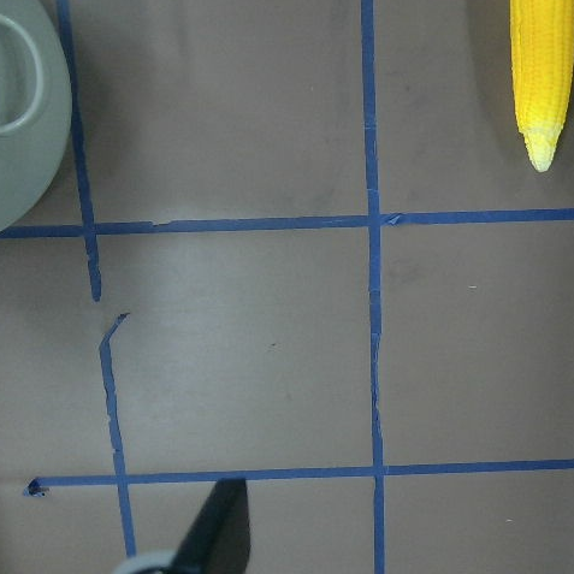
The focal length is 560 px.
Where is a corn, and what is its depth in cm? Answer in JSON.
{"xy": [543, 69], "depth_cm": 41.9}
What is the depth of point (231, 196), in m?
0.476
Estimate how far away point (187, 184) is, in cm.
47.3
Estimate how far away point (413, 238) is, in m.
0.487
